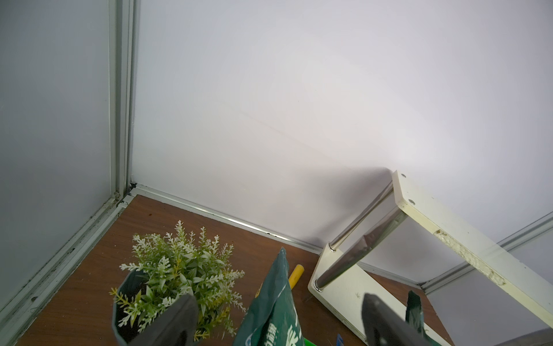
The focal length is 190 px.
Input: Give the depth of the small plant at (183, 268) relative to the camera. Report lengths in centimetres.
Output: 24.2
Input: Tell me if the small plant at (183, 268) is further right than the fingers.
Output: no
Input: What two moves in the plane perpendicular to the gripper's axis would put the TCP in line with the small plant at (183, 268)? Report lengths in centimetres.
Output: left by 11.6; down by 11.0
